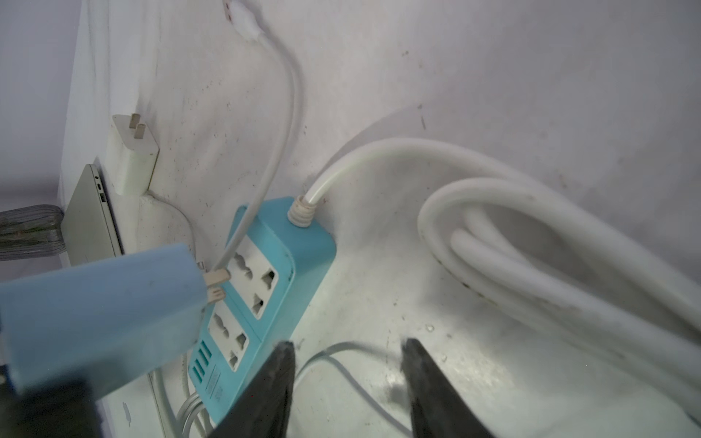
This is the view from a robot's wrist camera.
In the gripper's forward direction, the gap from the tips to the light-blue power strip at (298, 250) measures 3.5 centimetres.
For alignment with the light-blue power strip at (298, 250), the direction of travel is left.
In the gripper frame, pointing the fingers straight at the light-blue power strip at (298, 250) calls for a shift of 2.4 centimetres left and 2.1 centimetres up.
